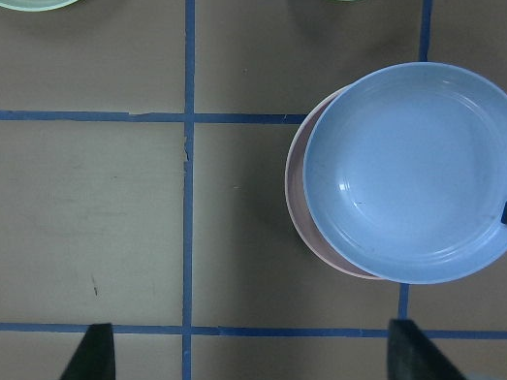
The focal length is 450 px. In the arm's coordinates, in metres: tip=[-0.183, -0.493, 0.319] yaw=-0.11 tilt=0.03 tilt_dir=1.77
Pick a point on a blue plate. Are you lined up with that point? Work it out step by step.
Blue plate: pixel (411, 164)
Where the gripper would land: (229, 196)
Gap right in the image ≈ 0.171 m
Gap up in the image ≈ 0.036 m
Image right, in the arm's axes = (cos(yaw), sin(yaw)) = (cos(-0.11), sin(-0.11)) = (0.994, -0.110)
Image up, in the arm's axes = (-sin(yaw), cos(yaw)) = (0.110, 0.994)
Move = gap right · image right + gap up · image up = 0.171 · (0.994, -0.110) + 0.036 · (0.110, 0.994) = (0.174, 0.017) m
Target = tip + move = (-0.183, -0.493) + (0.174, 0.017) = (-0.009, -0.476) m
Distance to move = √(0.174² + 0.017²) = 0.175 m
Lined up (within 0.02 m)? 0.175 ≥ 0.02, so no
